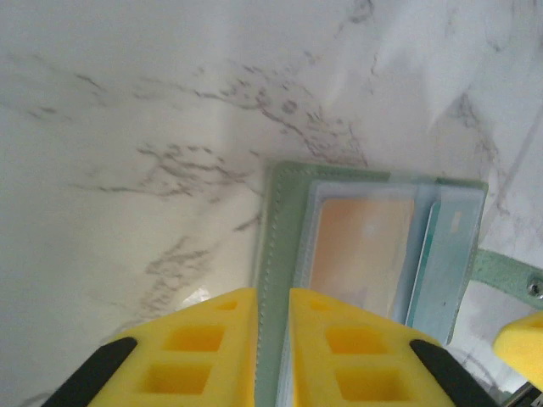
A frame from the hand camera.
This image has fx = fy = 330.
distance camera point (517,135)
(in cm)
It's 21.4 cm away.
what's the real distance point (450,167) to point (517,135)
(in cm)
Best guess: 8.5 cm.
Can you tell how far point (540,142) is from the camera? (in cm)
I'd estimate 24.3 cm.
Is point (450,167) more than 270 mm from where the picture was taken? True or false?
False.
